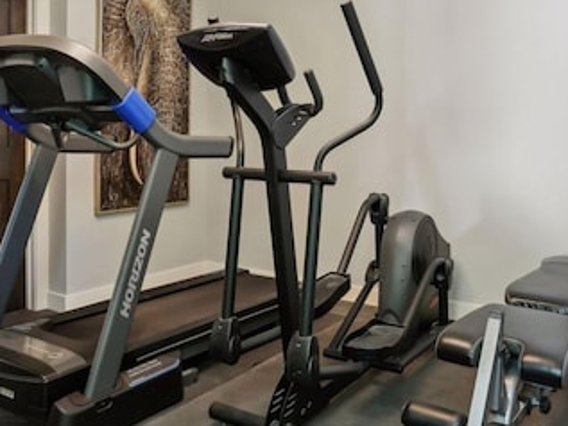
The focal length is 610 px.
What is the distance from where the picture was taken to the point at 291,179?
242 centimetres

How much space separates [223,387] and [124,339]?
74 cm

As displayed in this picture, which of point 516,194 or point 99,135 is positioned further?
point 516,194

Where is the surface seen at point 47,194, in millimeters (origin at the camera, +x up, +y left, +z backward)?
(144, 1624, -4245)

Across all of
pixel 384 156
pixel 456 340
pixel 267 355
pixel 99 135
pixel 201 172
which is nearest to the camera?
pixel 456 340

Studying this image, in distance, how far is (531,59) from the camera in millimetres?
3637

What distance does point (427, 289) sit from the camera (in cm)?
310

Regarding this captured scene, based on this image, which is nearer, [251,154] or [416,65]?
[416,65]

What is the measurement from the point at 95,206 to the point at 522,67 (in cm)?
301

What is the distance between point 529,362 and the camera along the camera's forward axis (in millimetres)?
2012

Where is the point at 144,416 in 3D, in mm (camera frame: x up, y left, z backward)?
(-840, 584, -2705)

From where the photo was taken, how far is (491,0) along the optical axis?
12.2ft

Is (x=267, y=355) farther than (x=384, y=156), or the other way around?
(x=384, y=156)

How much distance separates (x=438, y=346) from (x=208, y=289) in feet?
7.04

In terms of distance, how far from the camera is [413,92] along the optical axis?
4.09 meters

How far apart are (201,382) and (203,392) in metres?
0.14

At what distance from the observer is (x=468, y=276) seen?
4021 mm

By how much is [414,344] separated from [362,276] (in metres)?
1.56

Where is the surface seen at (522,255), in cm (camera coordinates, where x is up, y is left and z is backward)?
(-25, -149, -381)

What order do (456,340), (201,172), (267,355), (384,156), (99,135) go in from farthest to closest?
1. (201,172)
2. (384,156)
3. (267,355)
4. (99,135)
5. (456,340)

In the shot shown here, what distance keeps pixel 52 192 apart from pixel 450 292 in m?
2.78

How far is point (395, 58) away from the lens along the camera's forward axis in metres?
4.14

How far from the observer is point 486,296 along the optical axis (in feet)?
13.1
